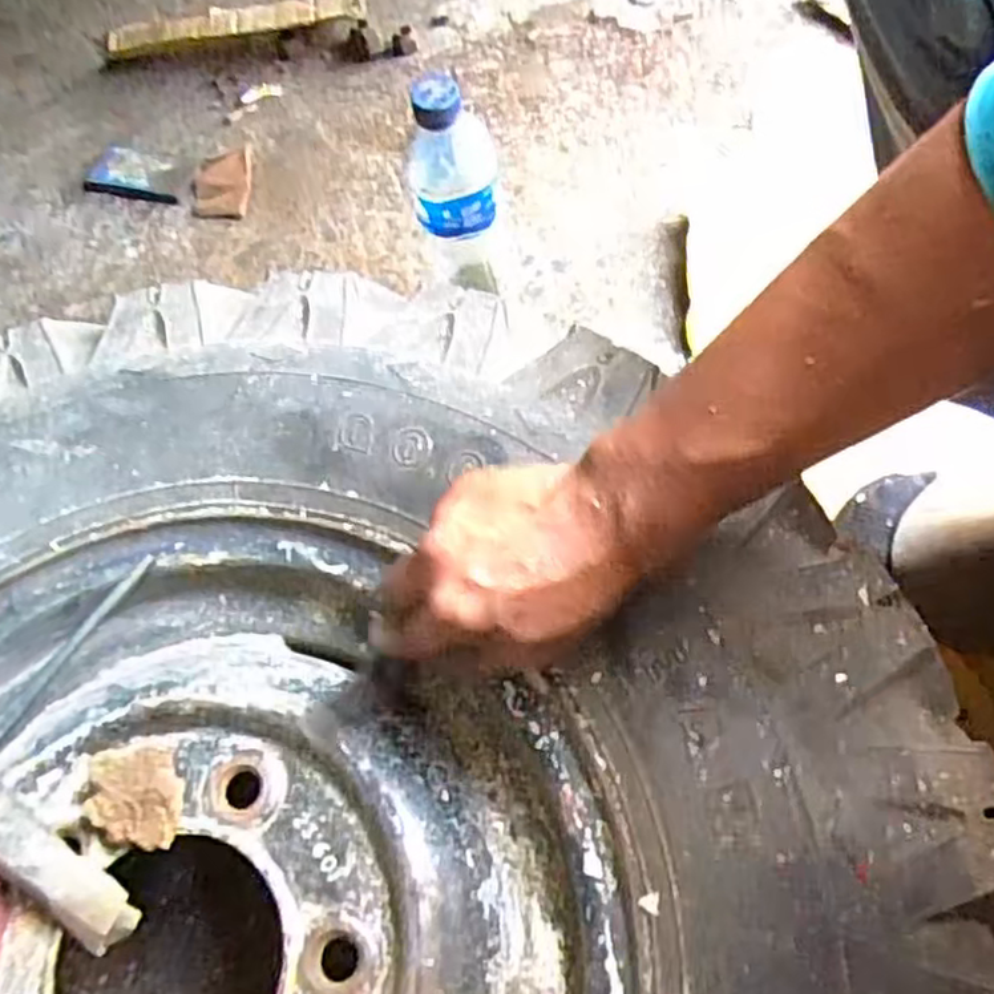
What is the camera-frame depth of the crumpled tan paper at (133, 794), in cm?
46.8
